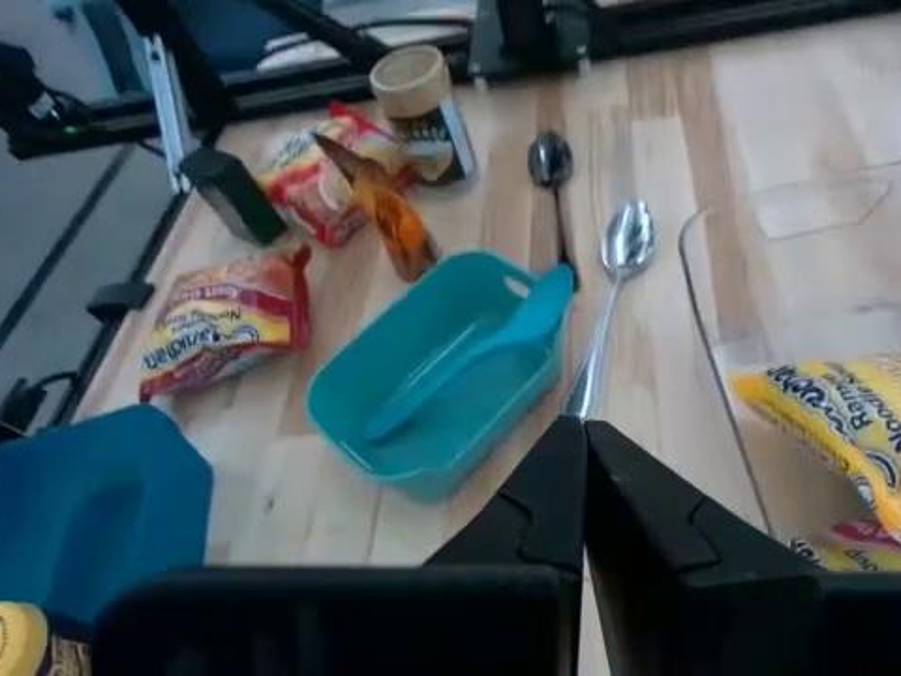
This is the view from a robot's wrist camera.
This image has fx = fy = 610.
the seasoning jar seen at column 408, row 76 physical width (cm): 5.2
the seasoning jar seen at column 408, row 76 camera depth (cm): 48.8
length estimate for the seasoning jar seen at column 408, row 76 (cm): 10.9
